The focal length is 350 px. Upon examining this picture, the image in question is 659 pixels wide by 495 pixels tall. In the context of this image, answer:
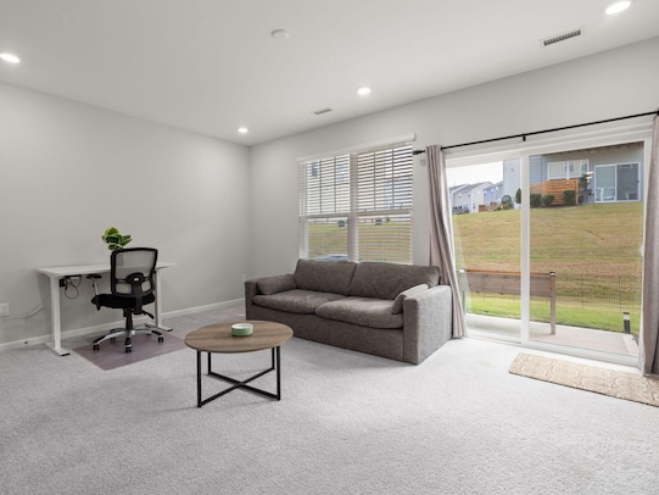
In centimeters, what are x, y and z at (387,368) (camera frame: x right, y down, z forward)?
(50, 105, 312)

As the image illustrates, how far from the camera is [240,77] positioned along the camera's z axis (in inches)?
137

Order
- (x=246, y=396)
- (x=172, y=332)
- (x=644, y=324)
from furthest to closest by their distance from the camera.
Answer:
(x=172, y=332), (x=644, y=324), (x=246, y=396)

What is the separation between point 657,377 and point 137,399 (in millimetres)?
3984

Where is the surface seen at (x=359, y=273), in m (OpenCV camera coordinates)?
(0.36, 0.32, 4.36)

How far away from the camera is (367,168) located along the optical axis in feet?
15.6

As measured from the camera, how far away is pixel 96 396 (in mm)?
2493

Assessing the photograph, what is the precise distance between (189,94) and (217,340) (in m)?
2.84

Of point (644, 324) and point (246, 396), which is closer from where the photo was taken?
point (246, 396)

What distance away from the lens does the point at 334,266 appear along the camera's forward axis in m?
4.63

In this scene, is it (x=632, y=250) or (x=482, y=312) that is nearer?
(x=632, y=250)

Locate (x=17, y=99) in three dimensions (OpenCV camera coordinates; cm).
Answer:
(-327, -155, 350)

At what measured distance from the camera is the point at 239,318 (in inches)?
191

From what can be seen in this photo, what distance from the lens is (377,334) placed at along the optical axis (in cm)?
336

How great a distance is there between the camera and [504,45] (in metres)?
3.08

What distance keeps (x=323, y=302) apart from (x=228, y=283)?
2468 millimetres

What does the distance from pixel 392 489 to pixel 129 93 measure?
4.31 m

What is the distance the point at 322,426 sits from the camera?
2181 millimetres

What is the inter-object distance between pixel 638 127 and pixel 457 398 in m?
2.71

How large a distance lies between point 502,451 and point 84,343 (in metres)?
4.05

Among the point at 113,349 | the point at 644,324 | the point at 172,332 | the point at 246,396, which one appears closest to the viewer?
the point at 246,396

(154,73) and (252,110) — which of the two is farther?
(252,110)

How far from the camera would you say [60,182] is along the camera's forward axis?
12.6 feet
